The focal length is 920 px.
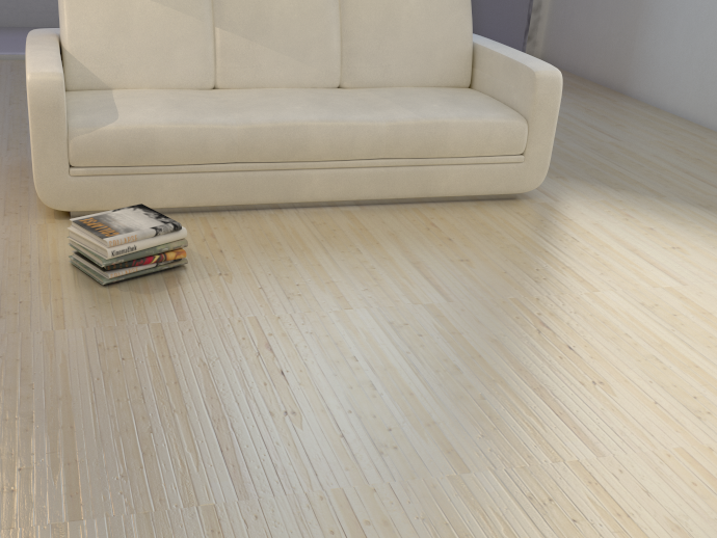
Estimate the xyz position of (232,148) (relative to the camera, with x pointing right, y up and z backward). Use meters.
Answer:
(-0.49, 0.47, -3.58)

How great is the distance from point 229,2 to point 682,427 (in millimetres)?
2602

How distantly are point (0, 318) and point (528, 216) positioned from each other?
7.20 feet

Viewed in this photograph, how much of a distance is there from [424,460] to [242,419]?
0.47 m

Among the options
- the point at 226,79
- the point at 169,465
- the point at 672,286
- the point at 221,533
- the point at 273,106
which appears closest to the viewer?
the point at 221,533

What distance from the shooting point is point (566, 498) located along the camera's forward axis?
2.13 meters

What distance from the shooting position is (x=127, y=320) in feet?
9.05

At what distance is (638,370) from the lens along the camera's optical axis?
8.98 ft

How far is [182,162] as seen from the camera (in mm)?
3541

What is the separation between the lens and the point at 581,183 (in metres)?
4.42

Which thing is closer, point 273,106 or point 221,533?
point 221,533

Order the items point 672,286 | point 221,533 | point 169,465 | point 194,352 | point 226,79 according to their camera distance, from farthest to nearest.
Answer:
point 226,79, point 672,286, point 194,352, point 169,465, point 221,533

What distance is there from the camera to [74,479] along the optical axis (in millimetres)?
2019

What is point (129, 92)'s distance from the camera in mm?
3818

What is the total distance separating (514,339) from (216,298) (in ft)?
3.11

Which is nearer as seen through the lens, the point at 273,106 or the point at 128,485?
the point at 128,485

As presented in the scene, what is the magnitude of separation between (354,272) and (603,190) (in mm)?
1625

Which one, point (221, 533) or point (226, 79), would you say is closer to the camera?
point (221, 533)

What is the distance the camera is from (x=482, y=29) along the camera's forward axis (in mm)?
7176

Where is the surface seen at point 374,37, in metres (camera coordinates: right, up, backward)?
(0.07, 1.04, -4.21)

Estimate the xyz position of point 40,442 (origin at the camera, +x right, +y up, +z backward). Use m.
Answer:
(-0.76, -0.41, -2.13)

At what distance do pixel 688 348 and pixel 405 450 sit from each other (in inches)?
44.1

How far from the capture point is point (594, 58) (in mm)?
6689
